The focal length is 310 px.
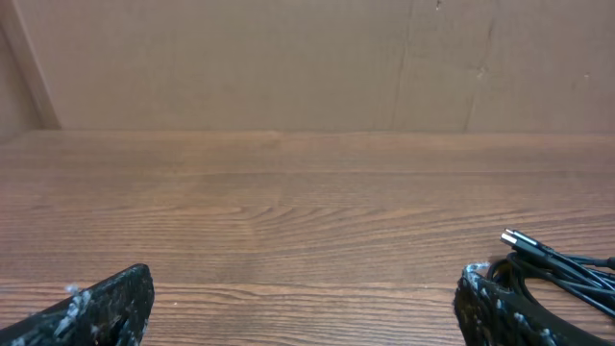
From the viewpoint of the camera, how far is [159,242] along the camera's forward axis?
34.7 centimetres

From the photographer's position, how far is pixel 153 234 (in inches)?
14.09

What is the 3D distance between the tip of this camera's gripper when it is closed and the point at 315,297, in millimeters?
205

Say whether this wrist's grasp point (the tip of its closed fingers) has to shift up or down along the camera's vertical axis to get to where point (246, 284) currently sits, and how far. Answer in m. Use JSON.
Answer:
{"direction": "down", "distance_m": 0.072}

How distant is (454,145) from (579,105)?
0.270m

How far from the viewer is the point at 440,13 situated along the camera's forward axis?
0.520 metres

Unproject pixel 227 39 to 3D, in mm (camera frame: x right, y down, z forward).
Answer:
(-142, -234, 544)

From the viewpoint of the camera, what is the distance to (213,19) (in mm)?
528

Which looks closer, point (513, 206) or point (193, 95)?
point (513, 206)

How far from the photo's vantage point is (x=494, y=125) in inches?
24.38

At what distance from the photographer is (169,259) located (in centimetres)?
32.7

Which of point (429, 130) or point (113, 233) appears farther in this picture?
point (429, 130)

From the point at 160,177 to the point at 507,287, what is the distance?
0.460m

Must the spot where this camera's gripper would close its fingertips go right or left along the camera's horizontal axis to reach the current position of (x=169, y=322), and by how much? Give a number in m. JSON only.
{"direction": "left", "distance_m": 0.117}

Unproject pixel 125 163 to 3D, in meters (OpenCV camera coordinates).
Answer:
(-0.298, -0.016, 0.506)

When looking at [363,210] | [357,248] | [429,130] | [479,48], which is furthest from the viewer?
[429,130]

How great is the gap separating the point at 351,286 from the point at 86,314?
256mm

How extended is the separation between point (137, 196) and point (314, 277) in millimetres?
278

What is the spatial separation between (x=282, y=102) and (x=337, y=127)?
121 mm

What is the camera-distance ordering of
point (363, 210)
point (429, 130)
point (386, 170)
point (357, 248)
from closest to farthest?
1. point (357, 248)
2. point (363, 210)
3. point (386, 170)
4. point (429, 130)

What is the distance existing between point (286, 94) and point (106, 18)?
333 mm

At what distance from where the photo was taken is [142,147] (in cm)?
56.0

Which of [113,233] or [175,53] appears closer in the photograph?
[113,233]

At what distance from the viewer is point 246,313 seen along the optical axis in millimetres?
270

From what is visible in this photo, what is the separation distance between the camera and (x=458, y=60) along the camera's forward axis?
1.827 ft

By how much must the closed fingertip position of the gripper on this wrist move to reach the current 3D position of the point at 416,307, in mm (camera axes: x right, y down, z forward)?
(97, 85, 180)

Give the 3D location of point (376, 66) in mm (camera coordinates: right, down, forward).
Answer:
(123, -194, 564)
